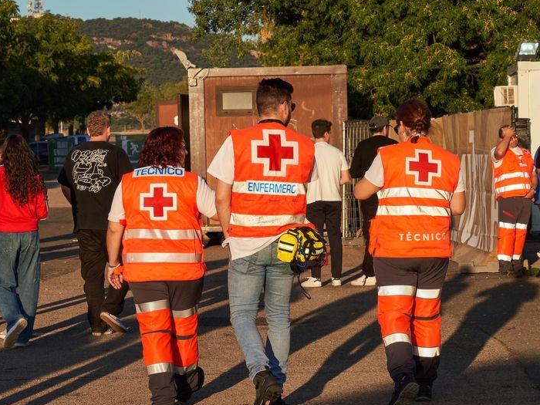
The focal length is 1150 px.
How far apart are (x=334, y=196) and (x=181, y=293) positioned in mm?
6021

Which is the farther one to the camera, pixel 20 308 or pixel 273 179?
pixel 20 308

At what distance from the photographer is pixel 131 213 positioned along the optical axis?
6968 millimetres

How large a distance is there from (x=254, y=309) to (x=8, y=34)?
54902mm

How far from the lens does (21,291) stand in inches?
383

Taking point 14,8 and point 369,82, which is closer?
point 369,82

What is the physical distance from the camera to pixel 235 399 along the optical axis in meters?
7.37

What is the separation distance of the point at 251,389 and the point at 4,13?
5486 centimetres

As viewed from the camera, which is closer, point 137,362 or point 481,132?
point 137,362

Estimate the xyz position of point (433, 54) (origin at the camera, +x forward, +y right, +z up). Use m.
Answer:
(26.76, 3.79, 3.42)

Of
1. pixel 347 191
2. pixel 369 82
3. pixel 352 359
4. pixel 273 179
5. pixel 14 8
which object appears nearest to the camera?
pixel 273 179

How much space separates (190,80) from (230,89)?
2.12ft

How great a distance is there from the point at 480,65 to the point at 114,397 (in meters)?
21.5

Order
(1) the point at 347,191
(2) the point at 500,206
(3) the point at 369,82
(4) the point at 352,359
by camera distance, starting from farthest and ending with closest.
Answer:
1. (3) the point at 369,82
2. (1) the point at 347,191
3. (2) the point at 500,206
4. (4) the point at 352,359

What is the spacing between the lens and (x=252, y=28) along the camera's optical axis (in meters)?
39.3

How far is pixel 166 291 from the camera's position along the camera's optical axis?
688 cm

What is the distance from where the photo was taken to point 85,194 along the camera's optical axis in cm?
969

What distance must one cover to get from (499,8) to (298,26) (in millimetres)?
6437

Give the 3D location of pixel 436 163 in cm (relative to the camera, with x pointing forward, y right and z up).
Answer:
(711, 102, 24)

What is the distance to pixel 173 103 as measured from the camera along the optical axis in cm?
2571

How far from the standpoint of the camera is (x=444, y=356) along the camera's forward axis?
28.6 feet

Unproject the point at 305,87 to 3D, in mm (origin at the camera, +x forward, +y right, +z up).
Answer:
(18242, 554, 1816)

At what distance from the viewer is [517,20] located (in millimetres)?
26603
